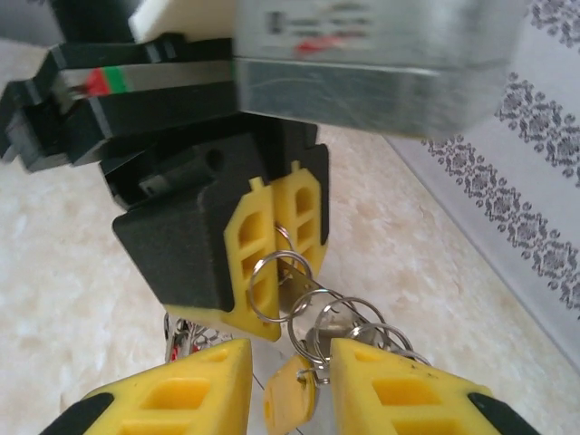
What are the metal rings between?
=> The black gripper's yellow jaws
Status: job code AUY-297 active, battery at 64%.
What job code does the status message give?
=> The job code is AUY-297.
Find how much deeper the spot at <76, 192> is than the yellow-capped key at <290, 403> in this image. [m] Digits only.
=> 0.259
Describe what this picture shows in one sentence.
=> A black and yellow gripper holds a bunch of linked metal rings above a pale mottled surface, with another pair of yellow gripper fingers in the foreground.
